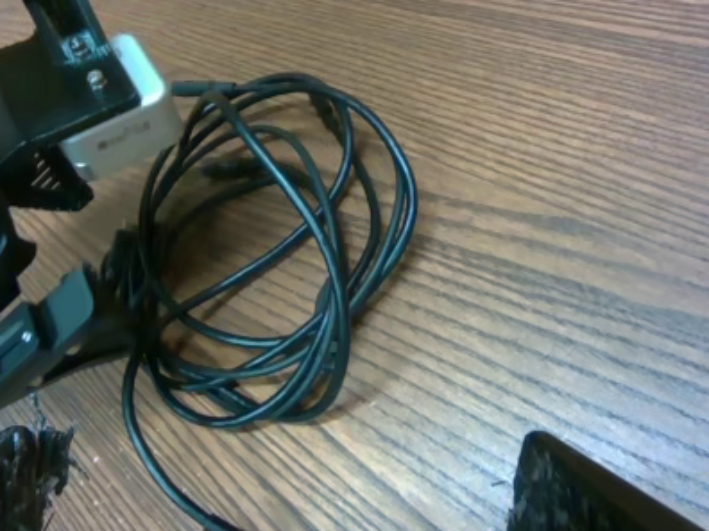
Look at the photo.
In this image, the depth of the point at (36, 508) is roughly 0.083 m.
distance from the point at (305, 252) to the point at (489, 233) is roughly 0.085 m
In camera coordinates, the point at (305, 252) has a depth of 0.279 m.
Looking through the camera, the point at (434, 160) is about 0.278 m away.
From the camera's viewpoint, the closer of the point at (489, 233) and the point at (11, 374) is the point at (11, 374).
